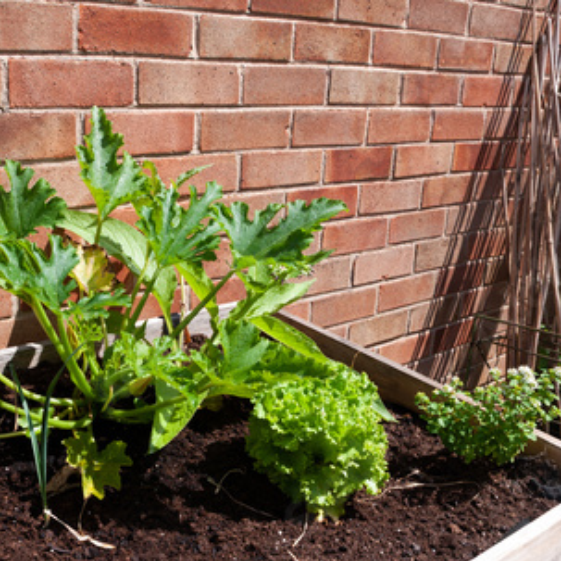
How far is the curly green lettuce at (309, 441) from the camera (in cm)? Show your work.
Edge pixels: (333, 363), (333, 520)
Physical span ≈ 27.4 cm
Span in pixels = 520 - 363 = 157 px
Focal length ≈ 710 px
Depth = focal length × physical span / span in pixels = 710 × 27.4 / 157 = 123.9 cm
